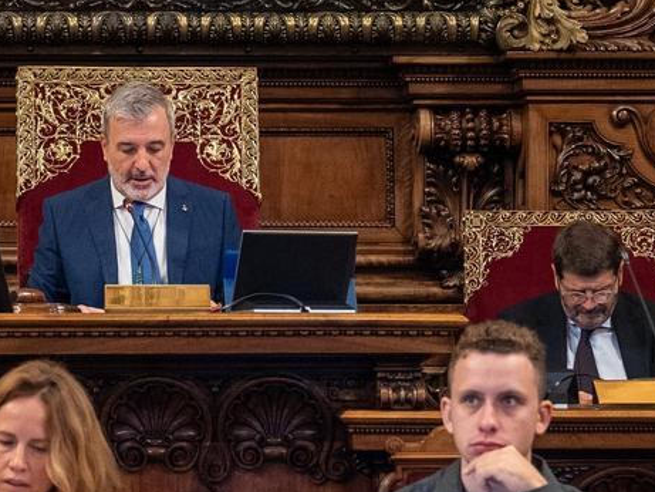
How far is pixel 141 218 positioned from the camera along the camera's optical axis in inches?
222

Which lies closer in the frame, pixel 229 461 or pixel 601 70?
pixel 229 461

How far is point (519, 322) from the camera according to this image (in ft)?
18.5

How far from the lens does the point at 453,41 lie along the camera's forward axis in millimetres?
6609

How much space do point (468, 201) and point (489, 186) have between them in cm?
9

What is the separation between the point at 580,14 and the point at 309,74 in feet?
3.01

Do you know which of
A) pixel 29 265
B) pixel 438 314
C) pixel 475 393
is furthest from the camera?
pixel 29 265

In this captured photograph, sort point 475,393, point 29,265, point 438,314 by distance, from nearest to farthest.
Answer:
point 475,393 < point 438,314 < point 29,265

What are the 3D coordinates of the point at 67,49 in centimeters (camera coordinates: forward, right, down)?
(654, -87, -66)

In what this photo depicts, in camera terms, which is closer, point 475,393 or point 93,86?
point 475,393

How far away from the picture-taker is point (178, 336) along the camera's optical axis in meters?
4.25

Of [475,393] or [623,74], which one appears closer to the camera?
[475,393]

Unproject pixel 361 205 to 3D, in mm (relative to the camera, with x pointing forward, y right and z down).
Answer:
(6735, 115, -138)

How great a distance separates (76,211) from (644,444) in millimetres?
1967

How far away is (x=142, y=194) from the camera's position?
5.58m

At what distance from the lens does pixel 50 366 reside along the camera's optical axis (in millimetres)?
3410

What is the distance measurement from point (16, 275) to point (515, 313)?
66.6 inches

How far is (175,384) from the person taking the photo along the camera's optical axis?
4.32 meters

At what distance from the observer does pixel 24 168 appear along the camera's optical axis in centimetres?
602

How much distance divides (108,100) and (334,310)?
158cm

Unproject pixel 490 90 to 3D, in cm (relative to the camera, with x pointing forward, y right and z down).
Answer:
(663, 54, -52)

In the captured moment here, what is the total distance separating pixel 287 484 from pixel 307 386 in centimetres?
22

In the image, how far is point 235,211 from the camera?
6.01 metres
